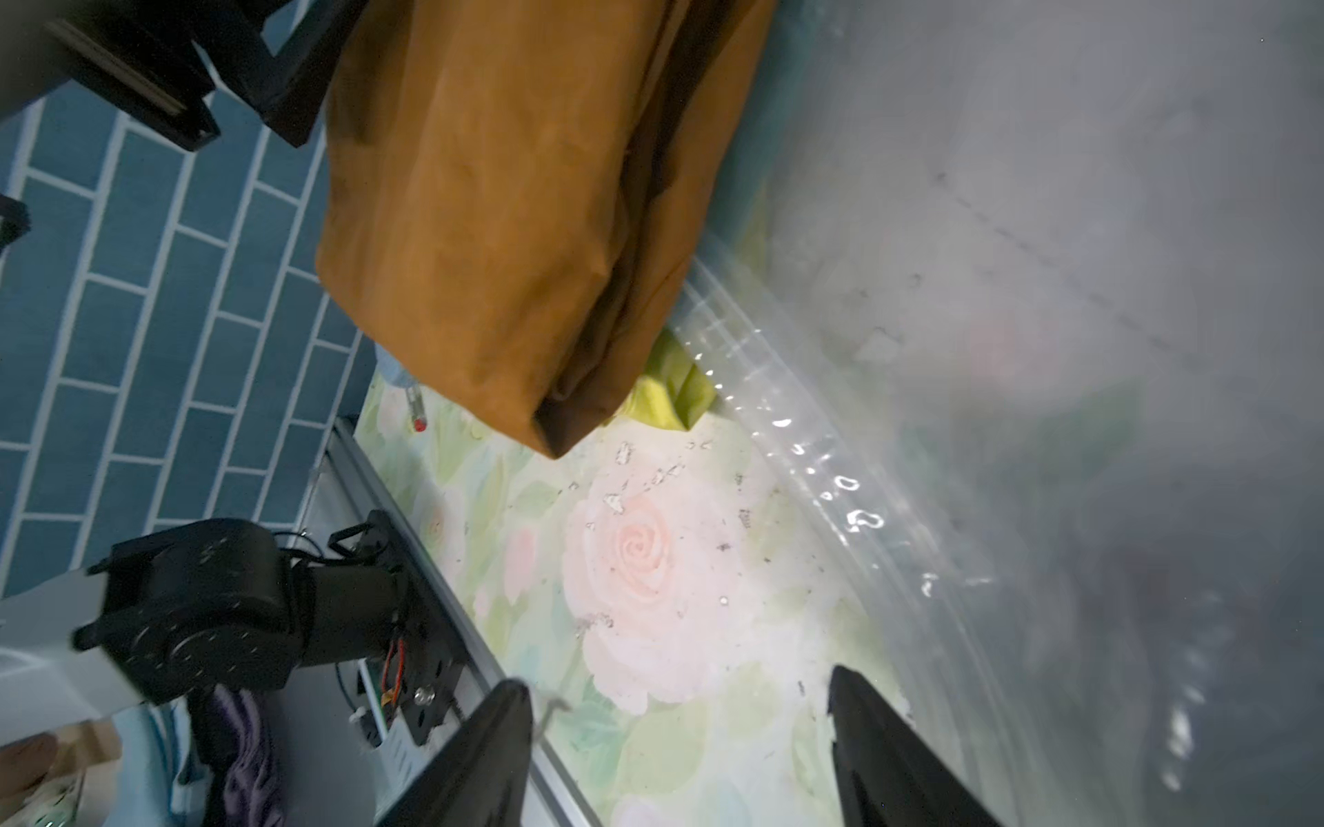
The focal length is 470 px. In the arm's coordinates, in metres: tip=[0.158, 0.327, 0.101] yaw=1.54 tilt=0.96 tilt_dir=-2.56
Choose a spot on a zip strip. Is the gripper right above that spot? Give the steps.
Zip strip: at (825, 460)
Spot straight below the gripper: (836, 643)
Error right in the picture ≈ 0.002 m
Error up in the picture ≈ 0.061 m
Picture right, in the arm's axes = (cos(yaw), sin(yaw)) = (cos(1.54), sin(1.54)) = (0.031, 1.000)
Picture up, in the arm's axes = (-sin(yaw), cos(yaw)) = (-1.000, 0.031)
Move = error right × picture right + error up × picture up = 0.002 × (0.031, 1.000) + 0.061 × (-1.000, 0.031) = (-0.061, 0.004) m
Target = tip + move = (0.158, 0.327) + (-0.061, 0.004) = (0.097, 0.331) m
Length of the move = √((-0.061)² + 0.004²) = 0.061 m
Lined up (within 0.02 m)? 0.061 ≥ 0.02, so no
